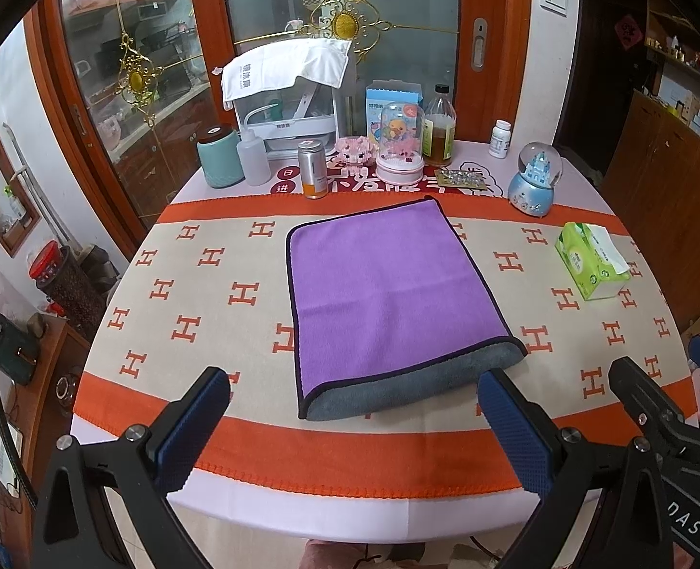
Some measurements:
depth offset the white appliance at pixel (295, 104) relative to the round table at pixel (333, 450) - 300 millimeters
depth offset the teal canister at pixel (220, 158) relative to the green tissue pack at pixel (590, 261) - 215 millimeters
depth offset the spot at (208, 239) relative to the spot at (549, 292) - 120 millimeters
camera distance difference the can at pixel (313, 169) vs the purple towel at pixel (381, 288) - 109 millimeters
